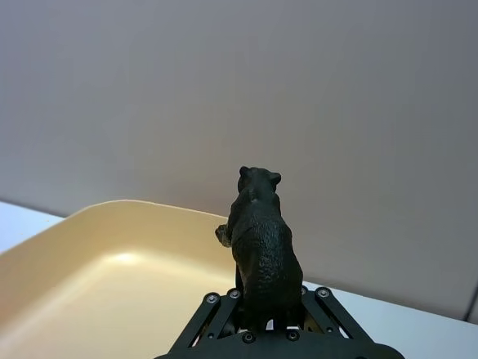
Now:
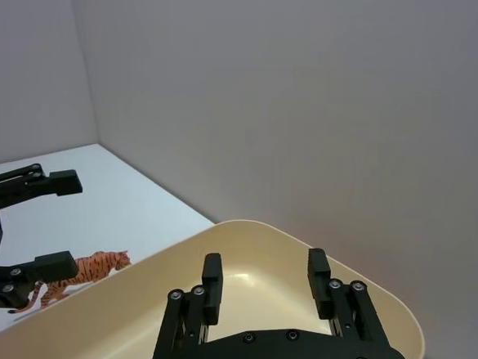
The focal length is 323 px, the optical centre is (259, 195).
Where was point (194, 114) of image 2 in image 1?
[34, 115]
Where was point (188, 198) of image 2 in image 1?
[49, 208]
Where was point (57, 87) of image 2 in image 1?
out of view
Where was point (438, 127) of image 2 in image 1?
[243, 78]
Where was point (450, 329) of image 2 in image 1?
[298, 239]
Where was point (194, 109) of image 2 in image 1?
[31, 110]
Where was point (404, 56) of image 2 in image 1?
[205, 26]
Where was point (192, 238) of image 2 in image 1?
[55, 227]
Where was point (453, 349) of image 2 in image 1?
[304, 255]
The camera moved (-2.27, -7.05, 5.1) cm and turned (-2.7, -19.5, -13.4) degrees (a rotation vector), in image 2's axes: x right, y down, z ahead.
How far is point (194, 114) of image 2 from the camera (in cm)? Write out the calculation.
Same point in image 1: (34, 115)
Lens distortion: small
With the camera's turn undone = (34, 115) rotated by (2.7, 19.5, 13.4) degrees = (189, 79)
Disparity in y = 79 − 114 = -35 px
Pixels from centre = 79 − 195 = -116 px
Depth = (focal length × move down − pixels from centre × move ahead) / disparity = (323 × (-7.05) − (-116) × 5.1) / (-35) = (-2277.15 − (-591.6)) / (-35) = -1685.55 / (-35) = 48.2 cm
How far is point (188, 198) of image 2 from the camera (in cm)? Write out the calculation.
Same point in image 1: (49, 208)
Lens distortion: small
With the camera's turn undone = (49, 208) rotated by (2.7, 19.5, 13.4) degrees = (184, 161)
Disparity in y = 161 − 198 = -37 px
Pixels from centre = 161 − 195 = -34 px
Depth = (focal length × move down − pixels from centre × move ahead) / disparity = (323 × (-7.05) − (-34) × 5.1) / (-37) = (-2277.15 − (-173.4)) / (-37) = -2103.75 / (-37) = 56.9 cm
